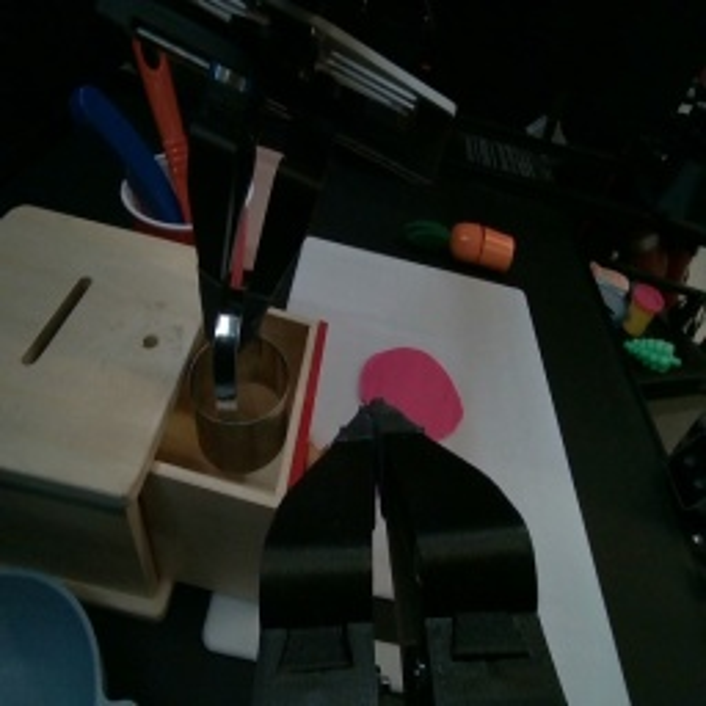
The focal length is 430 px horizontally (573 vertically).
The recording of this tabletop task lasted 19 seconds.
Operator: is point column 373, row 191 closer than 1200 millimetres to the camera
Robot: Yes.
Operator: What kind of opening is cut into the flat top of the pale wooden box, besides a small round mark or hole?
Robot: A long narrow slot
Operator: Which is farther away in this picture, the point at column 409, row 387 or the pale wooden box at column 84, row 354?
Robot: The point at column 409, row 387.
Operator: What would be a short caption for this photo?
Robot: Robot grippers working beside a wooden drawer box
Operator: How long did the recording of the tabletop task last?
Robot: 19 seconds
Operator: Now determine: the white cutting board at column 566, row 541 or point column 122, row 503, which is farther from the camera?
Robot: The white cutting board at column 566, row 541.
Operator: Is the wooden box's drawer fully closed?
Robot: No, it's open
